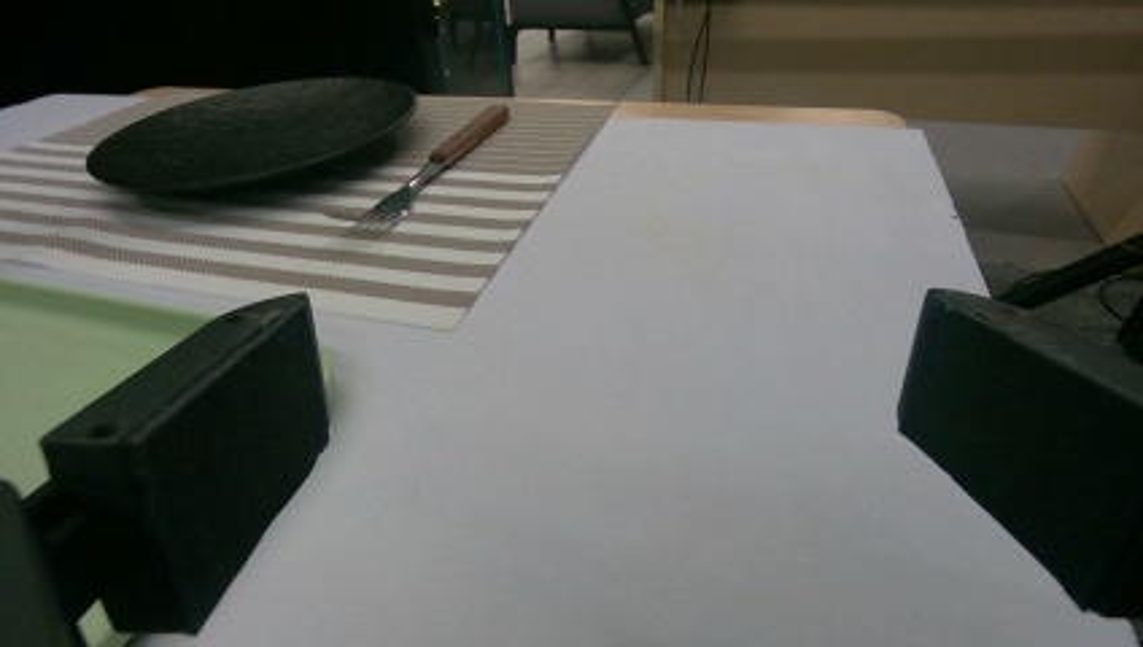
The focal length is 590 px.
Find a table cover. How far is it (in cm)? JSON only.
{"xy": [715, 335], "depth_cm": 22.2}
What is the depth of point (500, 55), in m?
2.055
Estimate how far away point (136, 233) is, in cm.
32.7
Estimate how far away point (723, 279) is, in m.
0.253
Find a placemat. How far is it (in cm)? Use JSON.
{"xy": [270, 254], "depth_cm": 29.7}
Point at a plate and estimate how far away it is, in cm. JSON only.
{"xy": [254, 128], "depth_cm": 43.3}
